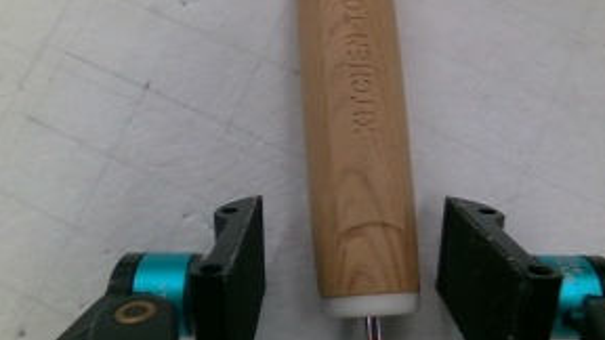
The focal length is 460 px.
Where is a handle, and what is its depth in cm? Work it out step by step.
Location: (353, 91)
Edges: (307, 141), (405, 133)
Size in the image = sqrt((405 - 307)**2 + (141 - 133)**2) = 98 px
True size ~ 2.1 cm
Depth = focal length * true size / size in the image = 460 * 2.1 / 98 = 9.9 cm
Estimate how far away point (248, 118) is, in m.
0.113
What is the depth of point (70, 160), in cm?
11.2
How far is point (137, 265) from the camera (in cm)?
7.2
